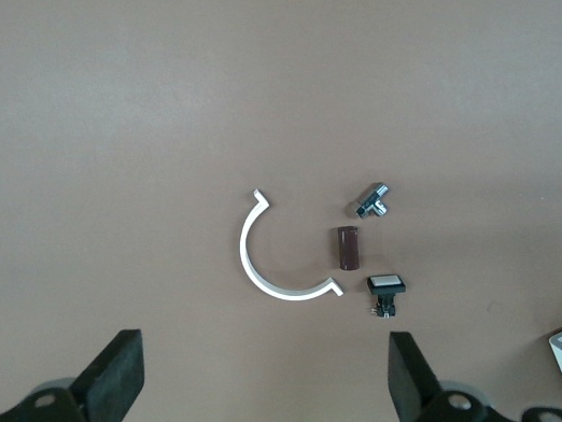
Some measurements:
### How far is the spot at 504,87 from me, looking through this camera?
595 mm

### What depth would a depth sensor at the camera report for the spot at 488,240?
635 mm

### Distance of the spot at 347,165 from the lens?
609 mm

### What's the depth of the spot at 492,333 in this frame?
661 mm

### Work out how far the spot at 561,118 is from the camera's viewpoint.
605 mm

